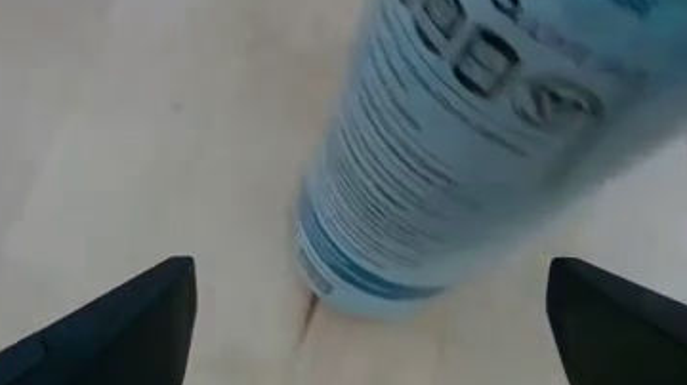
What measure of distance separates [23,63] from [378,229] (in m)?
0.151

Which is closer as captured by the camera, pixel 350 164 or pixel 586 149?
pixel 586 149

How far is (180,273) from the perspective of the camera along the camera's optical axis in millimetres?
96

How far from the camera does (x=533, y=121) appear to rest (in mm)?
92

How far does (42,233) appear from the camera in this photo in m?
0.191

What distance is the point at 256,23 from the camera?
9.33 inches

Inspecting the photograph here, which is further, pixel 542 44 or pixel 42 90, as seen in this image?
pixel 42 90

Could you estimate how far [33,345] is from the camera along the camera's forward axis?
7.0 centimetres

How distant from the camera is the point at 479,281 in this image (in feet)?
0.712

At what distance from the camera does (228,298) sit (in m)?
0.196

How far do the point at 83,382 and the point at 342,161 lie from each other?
80 mm

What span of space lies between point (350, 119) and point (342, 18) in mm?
133

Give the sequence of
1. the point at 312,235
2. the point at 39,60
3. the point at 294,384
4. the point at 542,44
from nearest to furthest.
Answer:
the point at 542,44 < the point at 312,235 < the point at 294,384 < the point at 39,60

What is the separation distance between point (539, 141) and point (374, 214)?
4.6cm

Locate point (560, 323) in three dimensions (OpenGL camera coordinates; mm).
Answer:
(35, -21, -104)

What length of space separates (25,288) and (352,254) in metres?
0.104

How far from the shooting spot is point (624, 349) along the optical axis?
0.086 m

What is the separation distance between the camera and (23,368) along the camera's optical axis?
0.211 feet

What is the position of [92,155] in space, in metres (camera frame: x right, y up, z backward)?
(-0.085, 0.013, -0.203)

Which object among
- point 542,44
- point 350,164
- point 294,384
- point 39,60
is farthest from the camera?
point 39,60

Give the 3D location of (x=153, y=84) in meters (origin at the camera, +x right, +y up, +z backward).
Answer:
(-0.069, 0.039, -0.218)

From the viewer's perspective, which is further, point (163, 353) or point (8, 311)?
point (8, 311)

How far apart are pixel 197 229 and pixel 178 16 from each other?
8.6 centimetres
